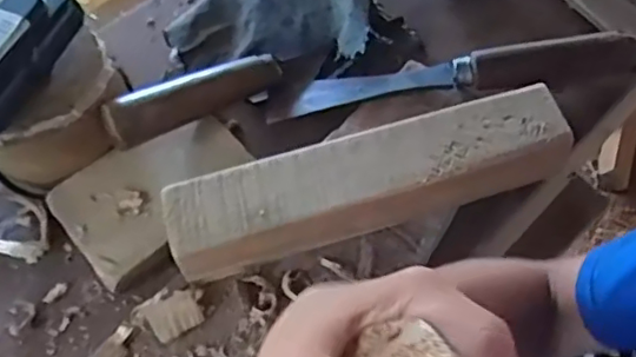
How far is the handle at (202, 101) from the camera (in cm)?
47.4
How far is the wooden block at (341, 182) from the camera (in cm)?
42.3
